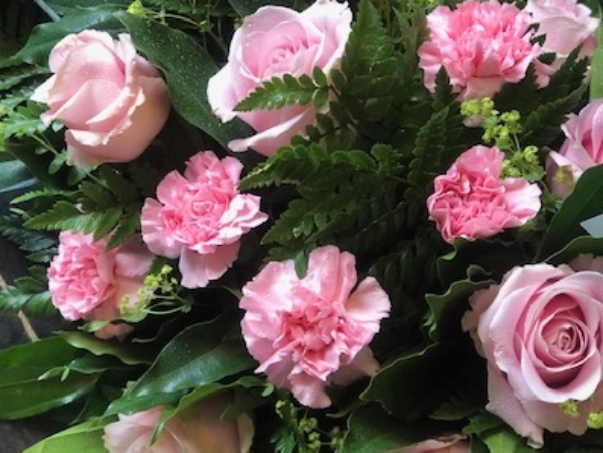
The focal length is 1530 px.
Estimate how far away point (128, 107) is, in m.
0.649
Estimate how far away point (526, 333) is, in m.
0.596
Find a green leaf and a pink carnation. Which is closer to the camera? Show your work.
Green leaf: pixel (6, 383), depth ≈ 76.8 cm
Pink carnation: pixel (313, 323), depth ≈ 61.7 cm
Depths: 61.7 < 76.8
Closer: pink carnation
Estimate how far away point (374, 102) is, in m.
0.630
